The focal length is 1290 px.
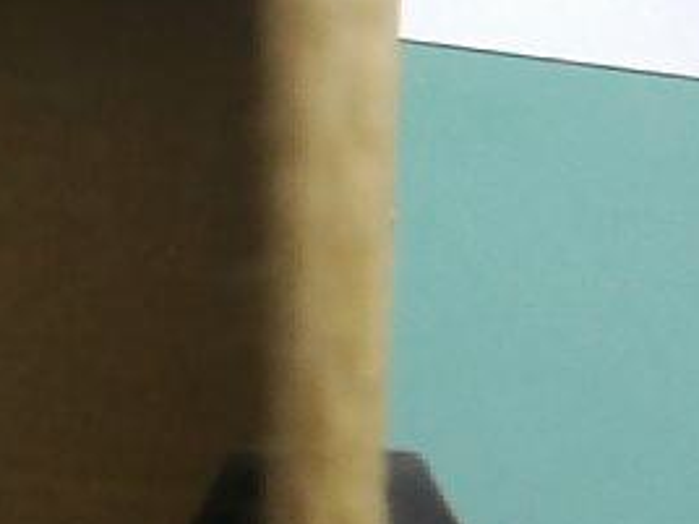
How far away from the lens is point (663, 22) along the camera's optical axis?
0.58 meters

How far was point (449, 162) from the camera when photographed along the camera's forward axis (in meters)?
0.54

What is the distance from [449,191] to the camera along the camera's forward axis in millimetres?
530

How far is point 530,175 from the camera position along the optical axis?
0.54 m

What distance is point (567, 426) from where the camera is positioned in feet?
1.59

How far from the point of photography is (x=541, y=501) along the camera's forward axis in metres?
0.47

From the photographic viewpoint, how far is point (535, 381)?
1.614ft

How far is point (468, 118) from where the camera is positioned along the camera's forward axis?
54.9 cm

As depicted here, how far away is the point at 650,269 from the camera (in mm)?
521

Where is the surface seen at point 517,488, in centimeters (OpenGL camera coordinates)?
(6.1, -8.2, -47.3)

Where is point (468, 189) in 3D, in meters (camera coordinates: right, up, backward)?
(0.049, 0.030, -0.532)
